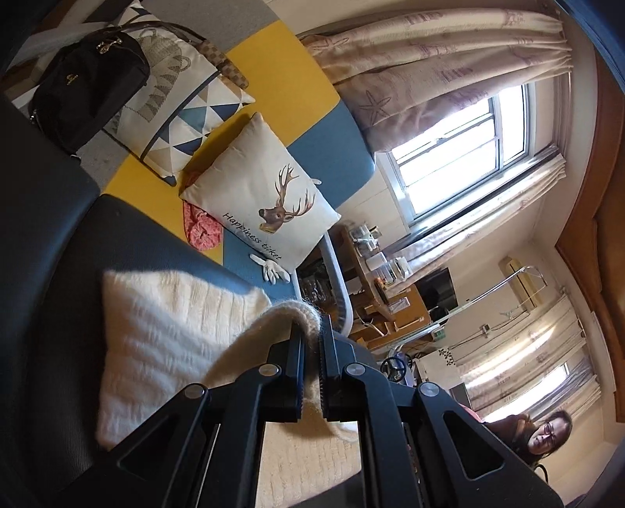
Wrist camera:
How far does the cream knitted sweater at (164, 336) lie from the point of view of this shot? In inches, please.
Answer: Roughly 6.1 inches from the viewpoint.
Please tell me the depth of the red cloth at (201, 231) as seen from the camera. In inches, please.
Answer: Looks like 23.1 inches.
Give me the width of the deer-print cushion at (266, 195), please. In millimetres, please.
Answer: roughly 294 millimetres
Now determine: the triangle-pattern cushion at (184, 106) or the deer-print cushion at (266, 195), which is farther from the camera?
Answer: My answer is the deer-print cushion.
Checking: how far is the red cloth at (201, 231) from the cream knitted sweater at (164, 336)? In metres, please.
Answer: That's roughly 0.483 metres.
